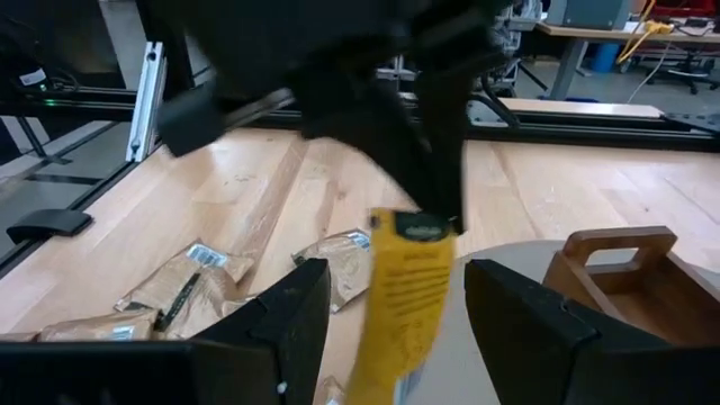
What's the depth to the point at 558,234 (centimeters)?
~32.6 centimeters
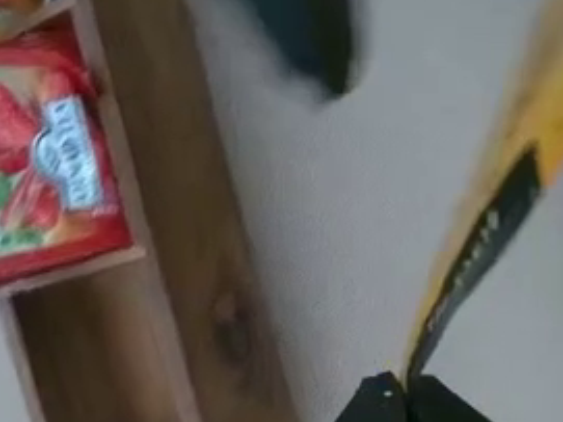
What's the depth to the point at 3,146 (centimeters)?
~20.3 centimeters
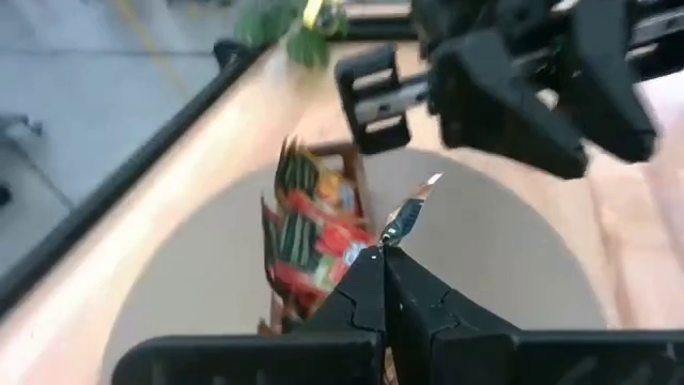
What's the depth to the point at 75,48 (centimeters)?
~340.1 centimeters
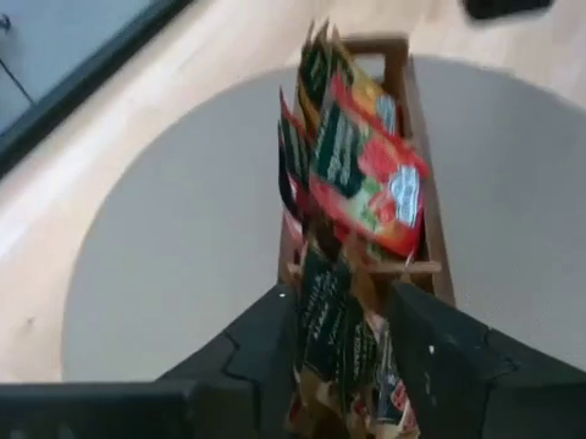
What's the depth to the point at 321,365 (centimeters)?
~12.2 centimeters
